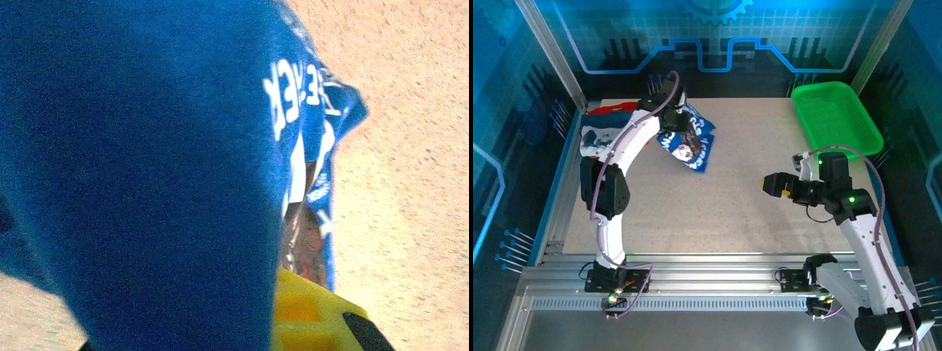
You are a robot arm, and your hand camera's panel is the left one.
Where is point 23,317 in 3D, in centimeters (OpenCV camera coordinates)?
(-18.4, 12.4, 24.6)

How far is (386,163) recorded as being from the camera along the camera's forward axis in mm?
275

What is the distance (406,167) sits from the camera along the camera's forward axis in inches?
10.84

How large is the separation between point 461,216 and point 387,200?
7.5cm

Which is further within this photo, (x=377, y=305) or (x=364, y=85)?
(x=364, y=85)

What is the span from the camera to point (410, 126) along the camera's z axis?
0.280m

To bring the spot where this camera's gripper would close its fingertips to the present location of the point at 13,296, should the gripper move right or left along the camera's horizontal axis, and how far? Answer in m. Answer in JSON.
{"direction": "left", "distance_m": 0.195}

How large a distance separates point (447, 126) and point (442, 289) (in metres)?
0.158

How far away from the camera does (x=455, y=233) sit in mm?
270

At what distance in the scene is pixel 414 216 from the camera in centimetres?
27.0

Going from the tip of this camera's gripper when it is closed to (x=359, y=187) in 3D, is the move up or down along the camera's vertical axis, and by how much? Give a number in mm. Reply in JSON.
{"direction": "up", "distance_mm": 22}

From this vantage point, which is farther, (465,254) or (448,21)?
(448,21)

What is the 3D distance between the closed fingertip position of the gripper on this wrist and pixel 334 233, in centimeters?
19.6

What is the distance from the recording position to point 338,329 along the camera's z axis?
0.056 metres

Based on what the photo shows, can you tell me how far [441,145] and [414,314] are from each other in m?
0.164

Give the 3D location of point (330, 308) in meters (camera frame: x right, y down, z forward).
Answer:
(0.021, 0.030, 0.064)

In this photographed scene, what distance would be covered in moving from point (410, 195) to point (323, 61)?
156 millimetres

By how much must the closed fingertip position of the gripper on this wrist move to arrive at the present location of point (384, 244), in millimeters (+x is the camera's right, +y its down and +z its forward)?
(140, 31, 173)

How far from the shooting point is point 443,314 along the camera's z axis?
261 millimetres

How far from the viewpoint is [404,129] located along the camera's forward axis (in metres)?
0.280

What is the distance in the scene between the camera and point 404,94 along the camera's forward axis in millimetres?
284

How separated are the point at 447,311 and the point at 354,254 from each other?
101 millimetres

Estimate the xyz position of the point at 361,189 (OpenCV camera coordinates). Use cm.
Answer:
(12.1, 1.4, 27.1)

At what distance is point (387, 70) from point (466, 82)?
8.2 cm
